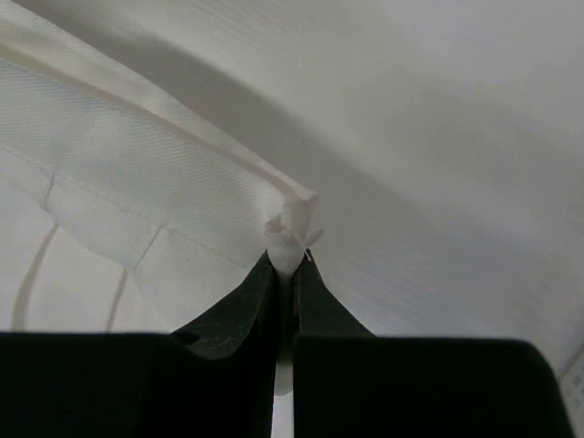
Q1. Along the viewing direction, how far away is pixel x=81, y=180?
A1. Maybe 23.2 centimetres.

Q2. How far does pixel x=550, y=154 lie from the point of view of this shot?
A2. The depth is 27.0 centimetres.

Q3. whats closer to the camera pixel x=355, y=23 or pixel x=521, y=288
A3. Pixel x=355, y=23 sits closer.

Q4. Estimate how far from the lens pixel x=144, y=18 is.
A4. Looks like 25.1 centimetres.

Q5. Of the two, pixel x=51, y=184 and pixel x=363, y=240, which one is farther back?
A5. Pixel x=363, y=240 sits farther back.

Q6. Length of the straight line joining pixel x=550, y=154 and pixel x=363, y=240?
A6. Approximately 13.0 centimetres.

